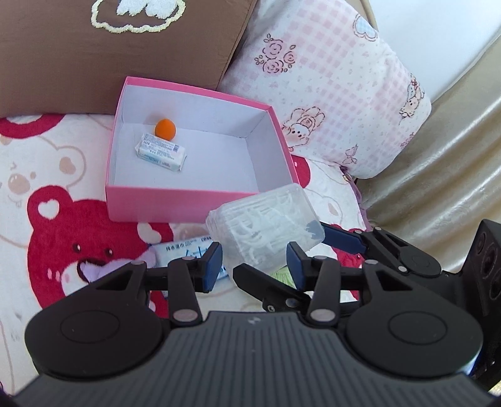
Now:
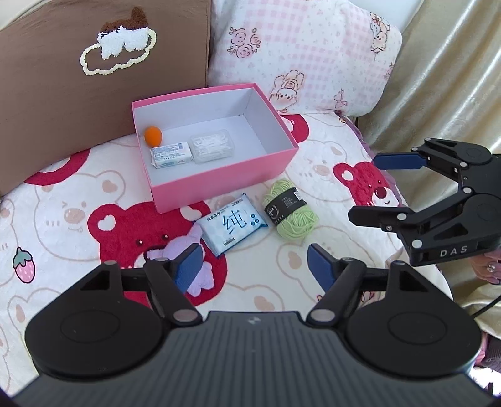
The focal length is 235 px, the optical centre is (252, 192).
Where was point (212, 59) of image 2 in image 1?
[233, 64]
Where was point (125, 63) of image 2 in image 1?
[138, 27]
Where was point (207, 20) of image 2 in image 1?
[246, 15]
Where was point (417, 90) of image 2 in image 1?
[427, 168]
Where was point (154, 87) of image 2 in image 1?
[159, 68]
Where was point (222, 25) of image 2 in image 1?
[260, 30]
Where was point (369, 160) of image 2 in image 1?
[364, 228]
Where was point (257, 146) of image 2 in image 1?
[250, 179]
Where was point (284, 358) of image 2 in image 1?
on the gripper
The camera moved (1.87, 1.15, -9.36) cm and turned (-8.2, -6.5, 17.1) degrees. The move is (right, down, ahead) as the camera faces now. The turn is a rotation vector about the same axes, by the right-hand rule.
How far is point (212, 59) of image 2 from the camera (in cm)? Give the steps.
In image 1: (233, 64)
Lens distortion: too large to triangulate
Depth ≈ 48.0 cm
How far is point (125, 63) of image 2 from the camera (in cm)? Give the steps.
In image 1: (138, 27)
Lens distortion: too large to triangulate
Depth ≈ 34.0 cm
